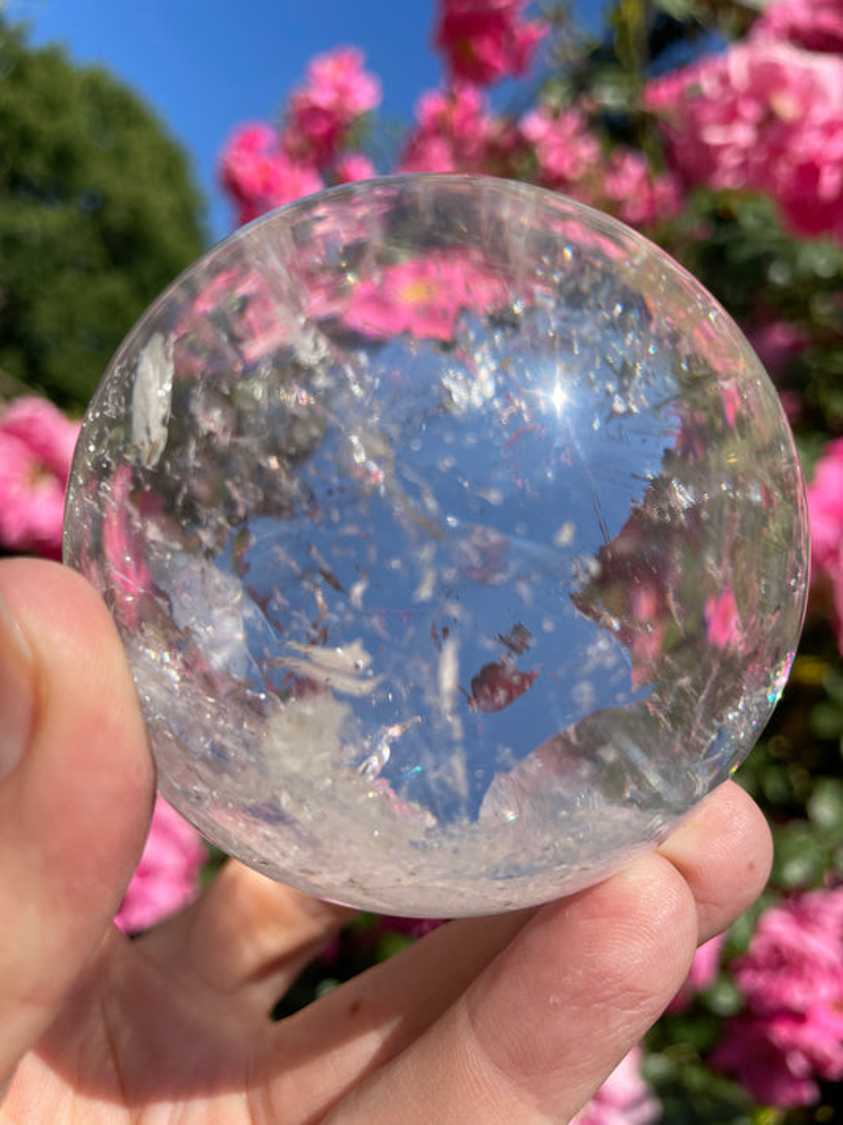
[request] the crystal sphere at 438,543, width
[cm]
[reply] 7cm
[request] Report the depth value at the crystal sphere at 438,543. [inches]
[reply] 5in
